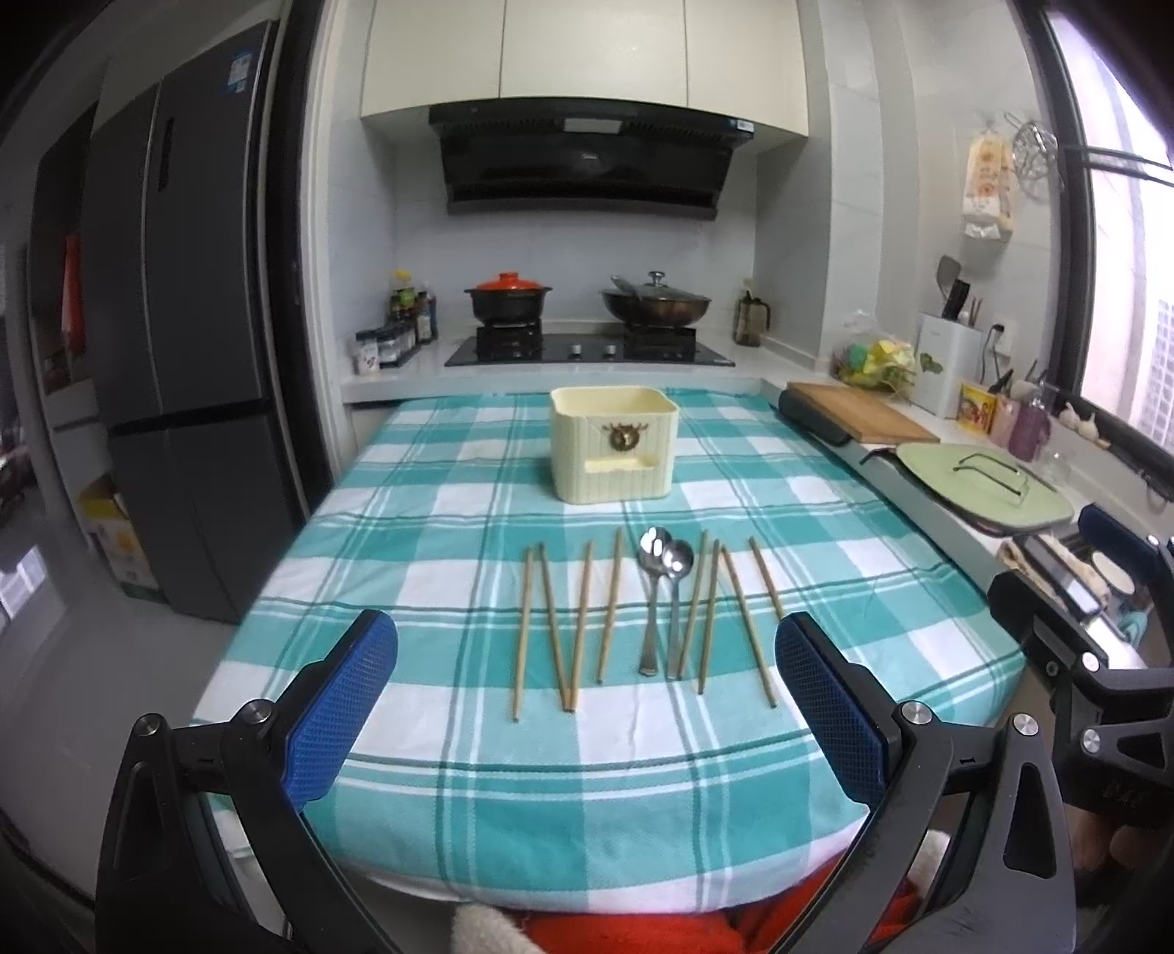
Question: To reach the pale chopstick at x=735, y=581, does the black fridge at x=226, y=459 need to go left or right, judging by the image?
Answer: right

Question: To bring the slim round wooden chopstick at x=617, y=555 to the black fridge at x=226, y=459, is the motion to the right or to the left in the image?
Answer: left

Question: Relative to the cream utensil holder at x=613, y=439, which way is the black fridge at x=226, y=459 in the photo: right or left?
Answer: left

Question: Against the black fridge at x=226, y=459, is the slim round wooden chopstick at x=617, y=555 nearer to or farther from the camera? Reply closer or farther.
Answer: closer

